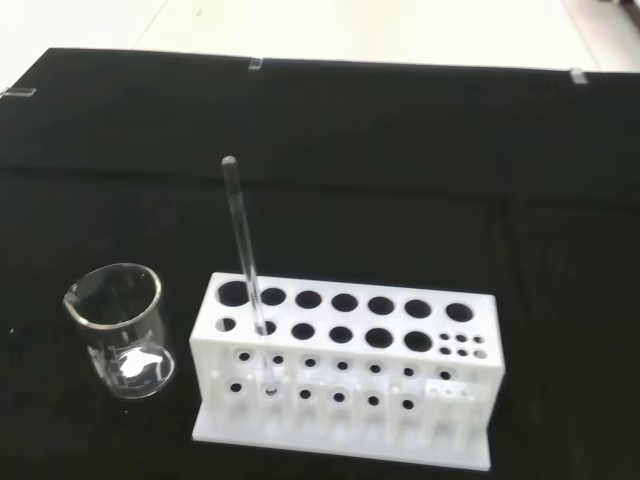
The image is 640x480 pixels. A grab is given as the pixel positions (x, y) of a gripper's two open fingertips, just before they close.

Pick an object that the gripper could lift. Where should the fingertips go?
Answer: [[62, 341], [178, 302]]

